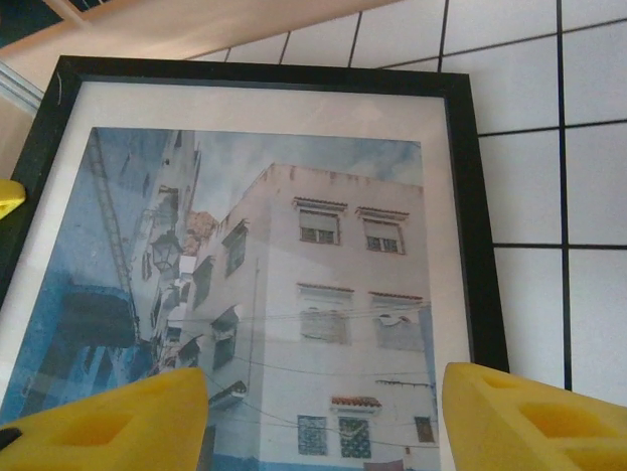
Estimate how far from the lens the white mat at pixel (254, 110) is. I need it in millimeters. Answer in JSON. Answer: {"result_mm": 307}
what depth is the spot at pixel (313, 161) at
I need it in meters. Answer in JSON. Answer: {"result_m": 0.290}
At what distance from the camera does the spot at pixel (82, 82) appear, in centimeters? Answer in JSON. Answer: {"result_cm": 31.7}
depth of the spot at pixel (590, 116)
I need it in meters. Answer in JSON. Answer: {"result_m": 0.298}
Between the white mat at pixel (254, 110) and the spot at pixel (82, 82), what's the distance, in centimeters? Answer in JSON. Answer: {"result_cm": 14.3}
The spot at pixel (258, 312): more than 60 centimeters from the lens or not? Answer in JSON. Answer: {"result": false}
